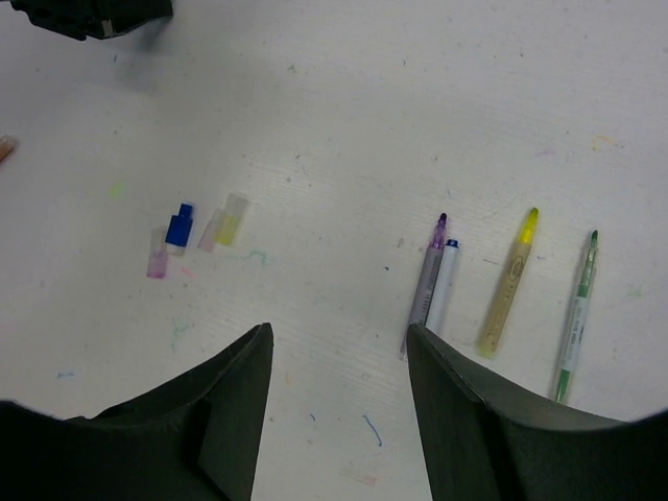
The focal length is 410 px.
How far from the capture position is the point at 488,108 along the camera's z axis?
286mm

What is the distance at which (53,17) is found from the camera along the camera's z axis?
0.264 m

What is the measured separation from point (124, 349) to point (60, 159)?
0.572 ft

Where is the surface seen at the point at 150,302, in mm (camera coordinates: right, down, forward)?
(-154, 36, 328)

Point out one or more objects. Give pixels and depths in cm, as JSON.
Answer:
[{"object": "blue cap", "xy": [181, 225], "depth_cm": 31.4}, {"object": "scuffed bench", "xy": [343, 125], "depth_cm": 30.5}, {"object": "yellow cap", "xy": [225, 223], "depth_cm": 31.7}, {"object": "pink cap", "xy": [156, 258], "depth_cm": 32.9}]

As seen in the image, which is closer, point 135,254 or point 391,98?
point 391,98

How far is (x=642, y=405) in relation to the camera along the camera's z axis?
0.852 feet

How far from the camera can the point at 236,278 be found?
1.033 ft

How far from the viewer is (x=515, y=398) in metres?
0.081

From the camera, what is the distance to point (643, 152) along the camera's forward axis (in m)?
0.267

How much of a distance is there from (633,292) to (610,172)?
8.0 cm

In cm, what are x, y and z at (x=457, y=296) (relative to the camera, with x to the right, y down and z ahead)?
(8.0, 2.8, 28.4)

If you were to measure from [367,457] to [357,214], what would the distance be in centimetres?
17.4

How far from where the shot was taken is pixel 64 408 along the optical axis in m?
0.338

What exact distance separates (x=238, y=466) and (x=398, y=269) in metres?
0.208

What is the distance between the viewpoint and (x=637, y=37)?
0.271m

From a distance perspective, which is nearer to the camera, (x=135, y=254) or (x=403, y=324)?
(x=403, y=324)
